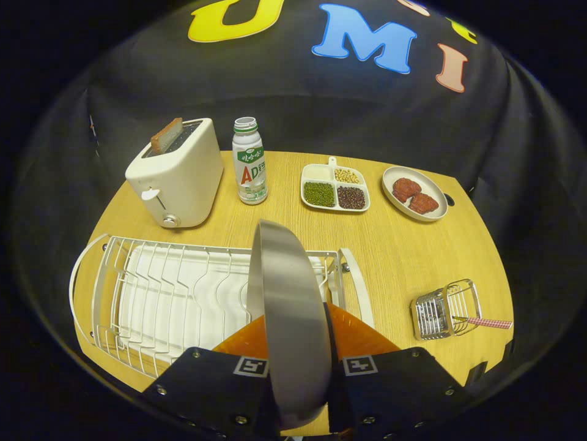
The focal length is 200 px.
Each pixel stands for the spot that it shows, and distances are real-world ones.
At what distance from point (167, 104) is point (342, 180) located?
0.591 m

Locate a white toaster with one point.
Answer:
[178,174]

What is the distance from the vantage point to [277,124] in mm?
564

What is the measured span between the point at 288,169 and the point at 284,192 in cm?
9.9

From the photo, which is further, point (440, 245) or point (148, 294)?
point (440, 245)

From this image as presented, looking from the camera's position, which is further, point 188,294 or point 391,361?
point 188,294

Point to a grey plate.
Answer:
[288, 306]

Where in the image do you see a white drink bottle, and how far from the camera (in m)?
[249, 162], 0.309 m

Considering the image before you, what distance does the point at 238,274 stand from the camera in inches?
11.71

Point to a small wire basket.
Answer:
(446, 309)

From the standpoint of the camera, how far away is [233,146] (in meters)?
0.289

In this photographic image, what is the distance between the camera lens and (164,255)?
0.995 ft

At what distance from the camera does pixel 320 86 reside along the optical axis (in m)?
0.462

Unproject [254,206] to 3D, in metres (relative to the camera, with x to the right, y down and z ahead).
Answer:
(-0.080, -0.034, 0.408)

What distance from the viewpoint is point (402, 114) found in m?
0.544

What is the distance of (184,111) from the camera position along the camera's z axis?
45.2 cm

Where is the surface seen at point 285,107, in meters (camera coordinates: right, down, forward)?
(-0.031, -0.393, 0.517)

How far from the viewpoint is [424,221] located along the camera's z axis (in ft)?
1.375

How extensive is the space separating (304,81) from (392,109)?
0.325 meters

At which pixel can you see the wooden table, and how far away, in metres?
[402,251], 0.358 metres

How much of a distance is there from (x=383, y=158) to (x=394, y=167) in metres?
0.250

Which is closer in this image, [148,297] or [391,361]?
[391,361]

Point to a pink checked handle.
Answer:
(487, 322)
